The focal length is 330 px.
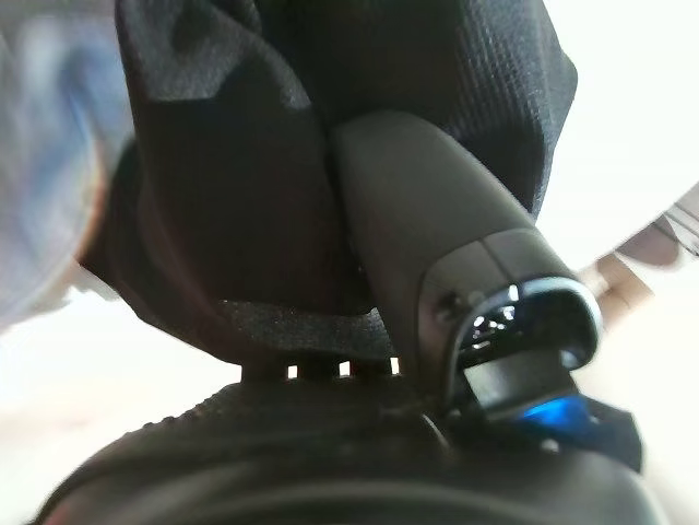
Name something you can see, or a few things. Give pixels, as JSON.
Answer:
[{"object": "black cloth", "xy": [229, 185]}]

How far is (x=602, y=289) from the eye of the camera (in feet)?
4.58

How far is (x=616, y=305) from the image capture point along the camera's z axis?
135.0 cm
